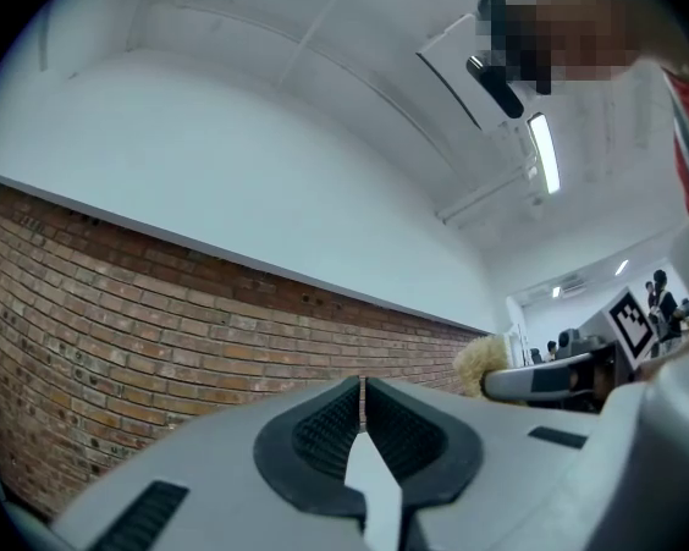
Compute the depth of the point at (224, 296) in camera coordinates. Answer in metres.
0.724 metres
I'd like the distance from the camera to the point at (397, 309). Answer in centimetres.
121.5 centimetres
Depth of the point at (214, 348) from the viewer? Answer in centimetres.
62.5 centimetres
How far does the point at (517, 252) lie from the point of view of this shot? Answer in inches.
104.3 inches
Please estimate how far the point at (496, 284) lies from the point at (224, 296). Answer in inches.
156.6 inches
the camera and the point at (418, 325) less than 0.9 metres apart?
Nope
